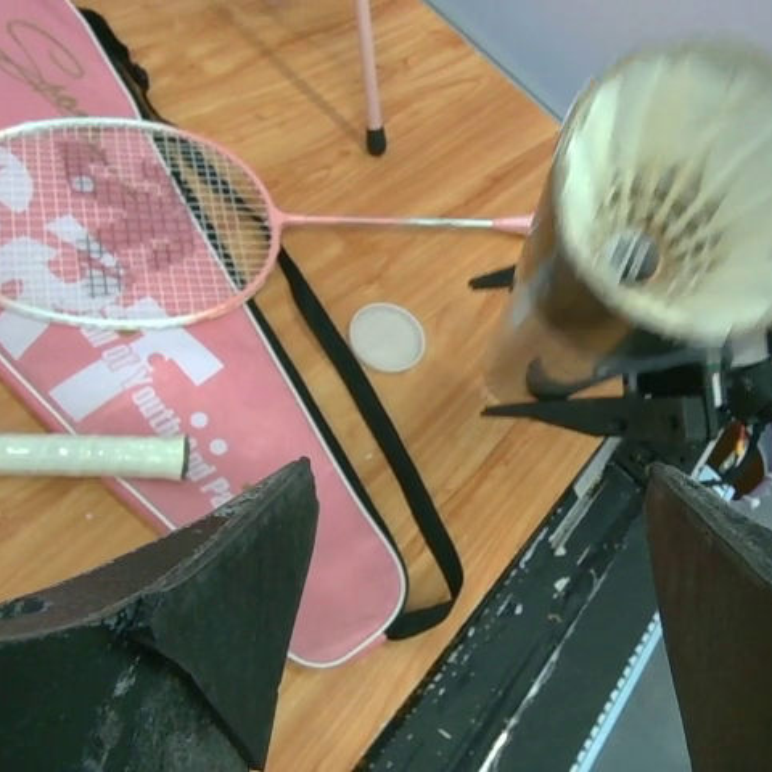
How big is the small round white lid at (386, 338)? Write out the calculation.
Actual span ≈ 6.7 cm
Opposite edges: (348, 338), (425, 338)
Span in pixels = 425 − 348 = 77 px
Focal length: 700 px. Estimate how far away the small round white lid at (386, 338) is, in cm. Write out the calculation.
Distance from the camera = focal length × actual span ÷ span in pixels = 700 × 6.7 ÷ 77 = 60.9 cm
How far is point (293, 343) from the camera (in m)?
0.559
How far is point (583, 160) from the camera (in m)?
0.155
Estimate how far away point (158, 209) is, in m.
0.552
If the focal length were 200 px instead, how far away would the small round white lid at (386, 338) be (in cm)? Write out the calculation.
Distance from the camera = focal length × actual span ÷ span in pixels = 200 × 6.7 ÷ 77 = 17.4 cm
